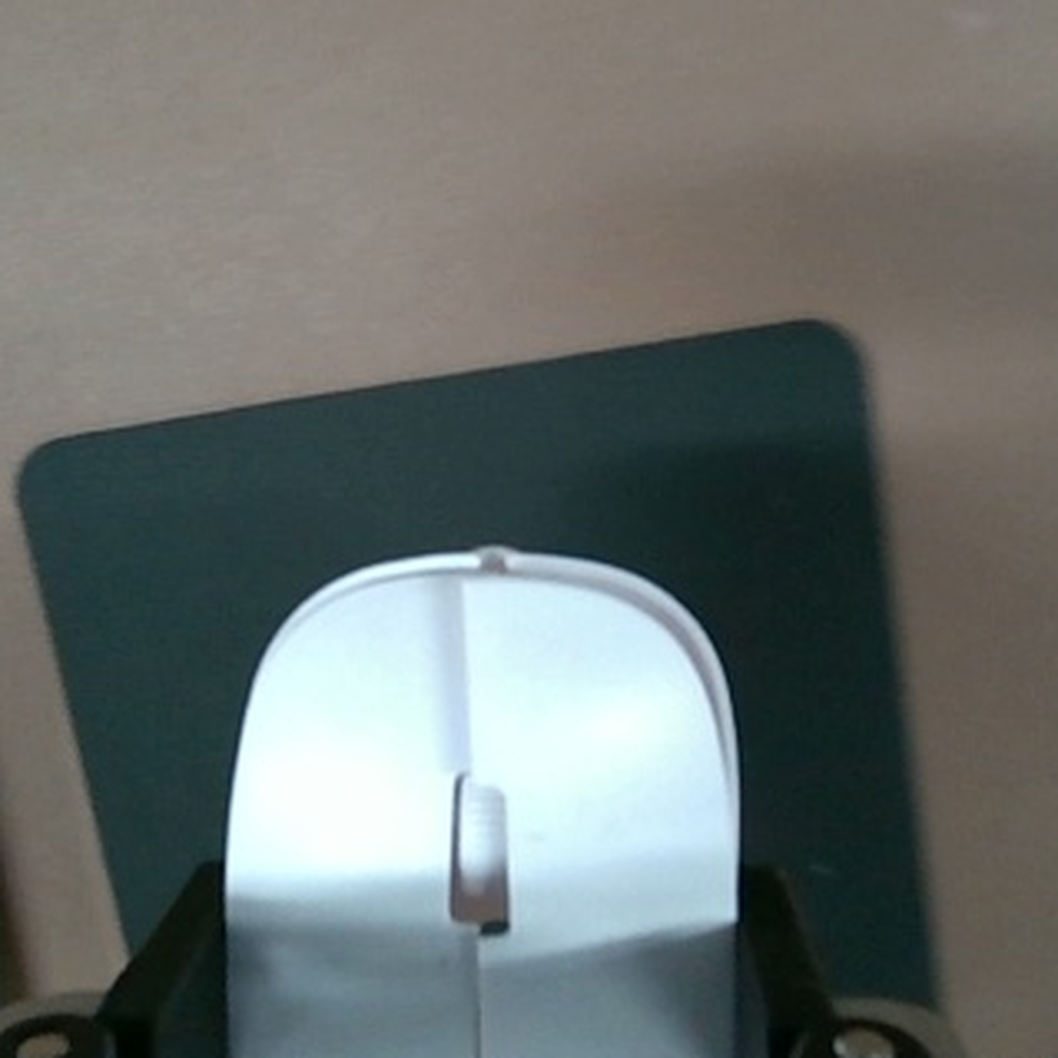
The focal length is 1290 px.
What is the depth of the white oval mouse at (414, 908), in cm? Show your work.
Actual span ≈ 5.4 cm
Edge pixels: (227, 908), (734, 908)
Span in the image = 734 - 227 = 507 px
Depth = focal length * actual span / span in the image = 1290 * 5.4 / 507 = 13.7 cm
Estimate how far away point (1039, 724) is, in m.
0.248
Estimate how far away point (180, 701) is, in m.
0.254
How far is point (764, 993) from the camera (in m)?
0.129
